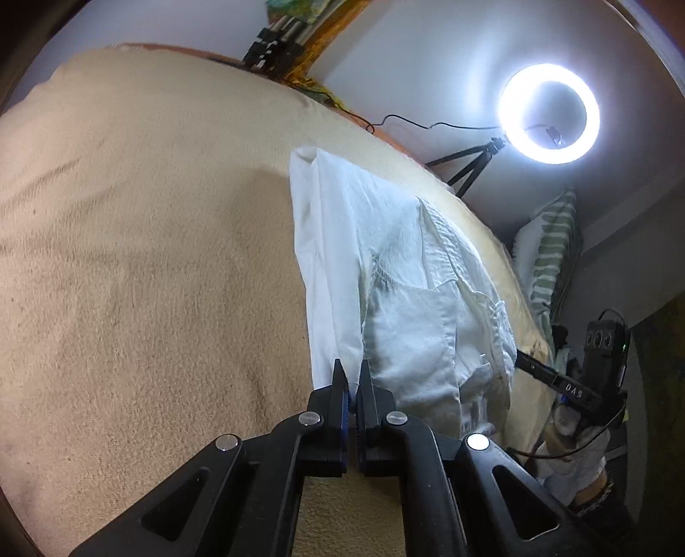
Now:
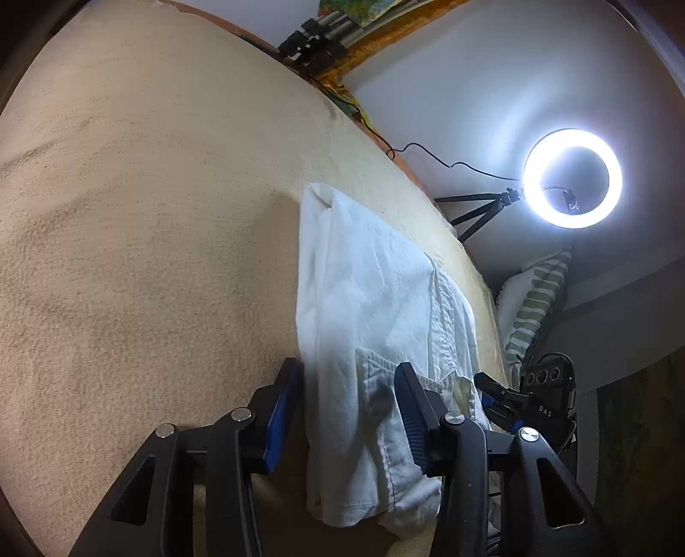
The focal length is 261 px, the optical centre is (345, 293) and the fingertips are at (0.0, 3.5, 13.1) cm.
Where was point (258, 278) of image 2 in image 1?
[257, 223]
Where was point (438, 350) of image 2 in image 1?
[438, 269]
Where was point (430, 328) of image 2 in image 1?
[424, 251]
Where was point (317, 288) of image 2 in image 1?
[314, 222]
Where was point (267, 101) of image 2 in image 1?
[243, 104]
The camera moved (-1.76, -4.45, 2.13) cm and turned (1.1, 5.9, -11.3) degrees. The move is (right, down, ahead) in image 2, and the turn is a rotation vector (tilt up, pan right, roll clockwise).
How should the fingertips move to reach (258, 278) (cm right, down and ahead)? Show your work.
Same point in image 1: (257, 223)
Lens distortion: too large to triangulate
Depth ≈ 12.6 cm
Right of the camera = (x - centre x) · depth / focal length = (258 - 345) · 12.6 / 261 = -4.2 cm
Down from the camera = (y - centre y) · depth / focal length = (278 - 293) · 12.6 / 261 = -0.7 cm
From the fingertips = (right, down, depth) - fingertips = (-4.2, -0.7, 12.6) - (0.0, 3.5, 13.1) = (-4.2, -4.2, -0.5) cm
Would closing now pinch that exact spot? no
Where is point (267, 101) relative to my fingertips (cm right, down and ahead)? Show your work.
Same point in image 1: (243, 104)
Lens distortion: too large to triangulate
Depth ≈ 17.5 cm
Right of the camera ≈ -6.8 cm
Down from the camera ≈ -16.8 cm
From the fingertips = (right, down, depth) - fingertips = (-6.8, -16.8, 17.5) - (0.0, 3.5, 13.1) = (-6.8, -20.3, 4.4) cm
Would closing now pinch that exact spot? no
